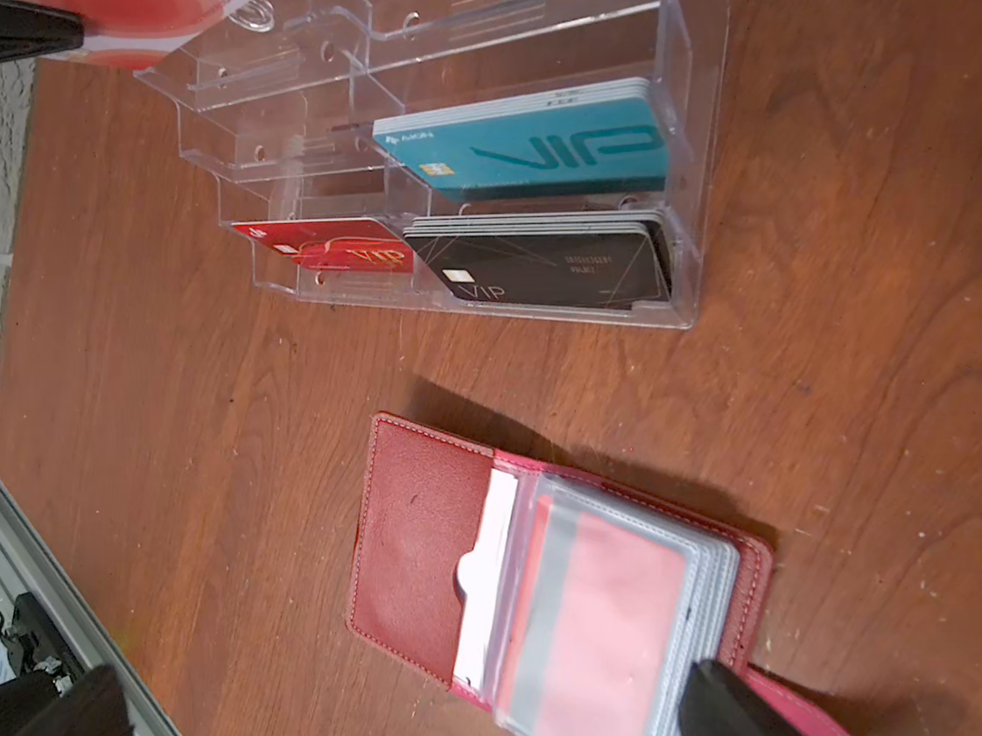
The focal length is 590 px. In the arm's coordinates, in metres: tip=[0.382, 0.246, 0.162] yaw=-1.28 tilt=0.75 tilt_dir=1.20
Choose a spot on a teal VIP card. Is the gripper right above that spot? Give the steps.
Teal VIP card: at (574, 141)
Going straight down, the gripper lands at: (631, 505)
Error right in the picture ≈ -0.006 m
Error up in the picture ≈ 0.108 m
Picture right, in the arm's axes = (cos(yaw), sin(yaw)) = (cos(-1.28), sin(-1.28)) = (0.287, -0.958)
Picture up, in the arm's axes = (-sin(yaw), cos(yaw)) = (0.958, 0.287)
Move = error right × picture right + error up × picture up = -0.006 × (0.287, -0.958) + 0.108 × (0.958, 0.287) = (0.102, 0.037) m
New position = tip + move = (0.382, 0.246) + (0.102, 0.037) = (0.484, 0.283) m
Distance to move = √(0.102² + 0.037²) = 0.109 m
Lined up (within 0.02 m)? 0.109 ≥ 0.02, so no
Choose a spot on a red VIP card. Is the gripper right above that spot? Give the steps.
Red VIP card: at (324, 243)
Going straight down, the gripper lands at: (631, 505)
Error right in the picture ≈ -0.129 m
Error up in the picture ≈ 0.094 m
Picture right, in the arm's axes = (cos(yaw), sin(yaw)) = (cos(-1.28), sin(-1.28)) = (0.287, -0.958)
Picture up, in the arm's axes = (-sin(yaw), cos(yaw)) = (0.958, 0.287)
Move = error right × picture right + error up × picture up = -0.129 × (0.287, -0.958) + 0.094 × (0.958, 0.287) = (0.053, 0.151) m
New position = tip + move = (0.382, 0.246) + (0.053, 0.151) = (0.435, 0.397) m
Distance to move = √(0.053² + 0.151²) = 0.160 m
Lined up (within 0.02 m)? 0.160 ≥ 0.02, so no
